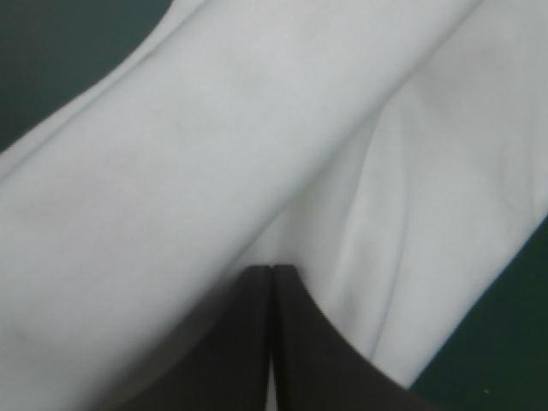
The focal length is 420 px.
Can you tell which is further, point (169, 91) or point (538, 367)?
point (538, 367)

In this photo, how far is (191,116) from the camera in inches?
3.65

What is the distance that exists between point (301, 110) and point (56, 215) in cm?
5.7

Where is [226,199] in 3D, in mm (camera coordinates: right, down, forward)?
(-10, 3, 95)

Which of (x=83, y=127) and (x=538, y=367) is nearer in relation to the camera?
(x=83, y=127)

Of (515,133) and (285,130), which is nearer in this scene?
(285,130)

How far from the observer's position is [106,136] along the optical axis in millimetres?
89

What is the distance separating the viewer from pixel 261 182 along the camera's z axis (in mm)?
98

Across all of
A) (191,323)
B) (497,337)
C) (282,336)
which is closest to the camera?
(282,336)

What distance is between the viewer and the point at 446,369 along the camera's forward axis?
14.7 cm

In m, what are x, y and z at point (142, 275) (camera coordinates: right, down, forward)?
(-0.027, 0.019, 0.090)

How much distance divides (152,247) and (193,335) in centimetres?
3.8

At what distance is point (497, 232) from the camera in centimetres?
13.9

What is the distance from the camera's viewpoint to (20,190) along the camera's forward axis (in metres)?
0.086

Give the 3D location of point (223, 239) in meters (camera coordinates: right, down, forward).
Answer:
(-0.011, 0.013, 0.097)

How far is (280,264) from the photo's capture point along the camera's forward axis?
121 millimetres

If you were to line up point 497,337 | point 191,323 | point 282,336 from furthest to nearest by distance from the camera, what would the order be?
point 497,337 → point 191,323 → point 282,336

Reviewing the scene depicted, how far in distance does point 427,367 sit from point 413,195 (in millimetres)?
60

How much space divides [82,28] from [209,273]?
0.241ft

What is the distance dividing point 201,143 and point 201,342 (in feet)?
0.135

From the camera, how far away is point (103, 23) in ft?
0.379

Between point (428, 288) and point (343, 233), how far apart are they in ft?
0.110

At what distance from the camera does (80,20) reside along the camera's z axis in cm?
11.4
